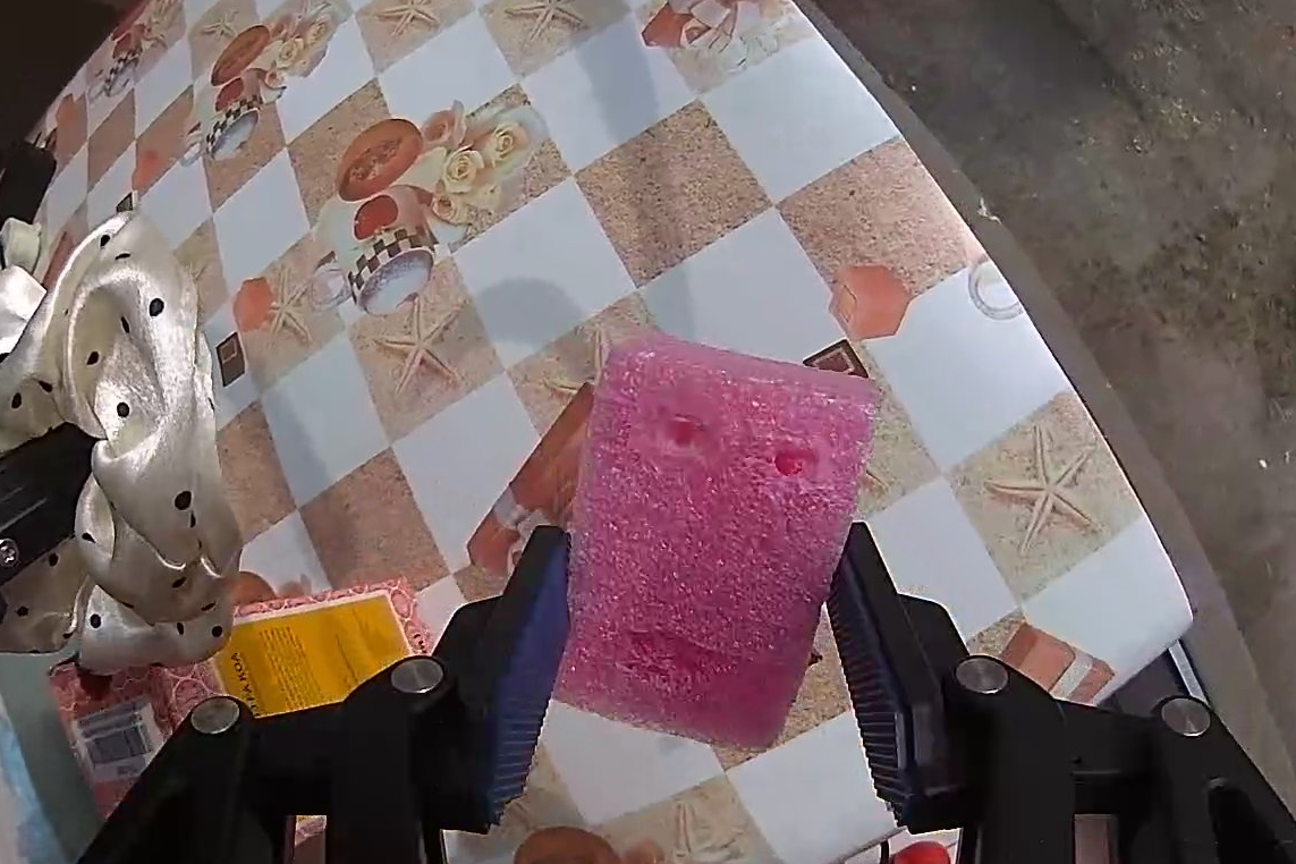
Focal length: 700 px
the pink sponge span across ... 0.042 m
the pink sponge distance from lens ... 0.105 m
